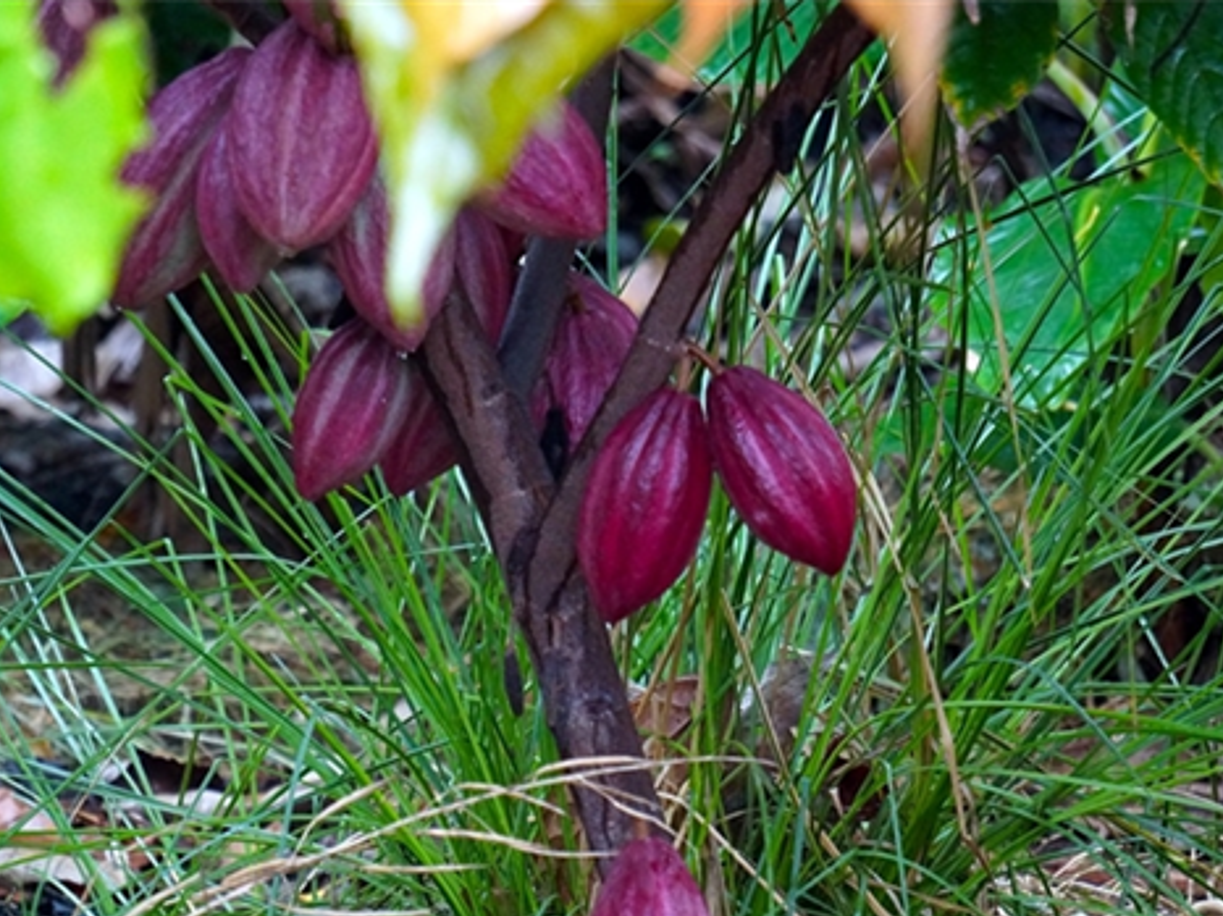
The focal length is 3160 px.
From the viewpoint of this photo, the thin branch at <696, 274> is 5.9 ft away.
